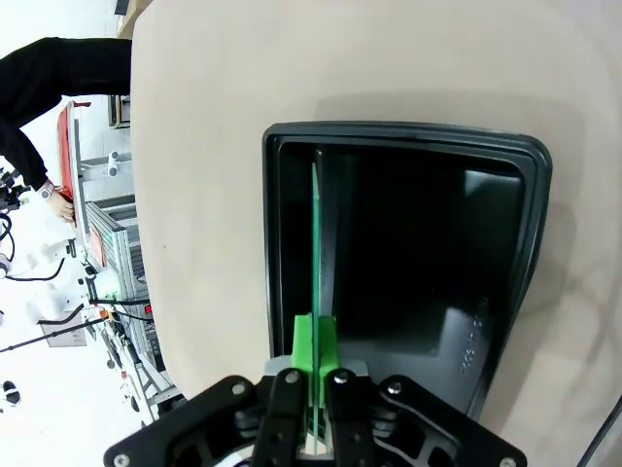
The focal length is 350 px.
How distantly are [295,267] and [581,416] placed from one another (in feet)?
0.578

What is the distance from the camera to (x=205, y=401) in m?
0.094

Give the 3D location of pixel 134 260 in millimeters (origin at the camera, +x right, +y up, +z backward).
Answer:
(-748, -75, -1348)

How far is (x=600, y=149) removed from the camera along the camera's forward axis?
9.3 centimetres

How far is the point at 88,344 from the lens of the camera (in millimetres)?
2309

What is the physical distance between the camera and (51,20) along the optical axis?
1.807 meters

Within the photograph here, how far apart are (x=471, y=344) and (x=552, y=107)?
4.35 inches

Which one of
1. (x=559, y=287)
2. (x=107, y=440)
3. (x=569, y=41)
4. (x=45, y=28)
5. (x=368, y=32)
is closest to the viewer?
(x=569, y=41)

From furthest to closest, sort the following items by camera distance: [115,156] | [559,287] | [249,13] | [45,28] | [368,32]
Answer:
[45,28] > [115,156] > [249,13] > [368,32] > [559,287]

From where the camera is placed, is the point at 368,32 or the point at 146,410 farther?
the point at 146,410

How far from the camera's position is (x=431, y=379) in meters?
0.169

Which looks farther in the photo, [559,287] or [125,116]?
[125,116]

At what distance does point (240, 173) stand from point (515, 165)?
0.201m

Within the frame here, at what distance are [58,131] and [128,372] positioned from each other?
1316mm

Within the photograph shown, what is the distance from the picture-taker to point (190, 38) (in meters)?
0.279

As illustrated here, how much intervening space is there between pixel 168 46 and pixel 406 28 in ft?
0.948

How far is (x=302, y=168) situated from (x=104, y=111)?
2.878 meters

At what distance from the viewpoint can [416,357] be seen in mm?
173

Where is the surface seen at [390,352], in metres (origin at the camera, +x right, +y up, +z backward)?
(0.044, -0.062, -0.186)

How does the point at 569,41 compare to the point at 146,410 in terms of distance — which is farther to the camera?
the point at 146,410

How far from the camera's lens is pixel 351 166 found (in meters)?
0.177

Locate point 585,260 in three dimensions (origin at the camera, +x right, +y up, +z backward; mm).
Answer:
(107, -7, -106)

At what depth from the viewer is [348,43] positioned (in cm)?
16.3
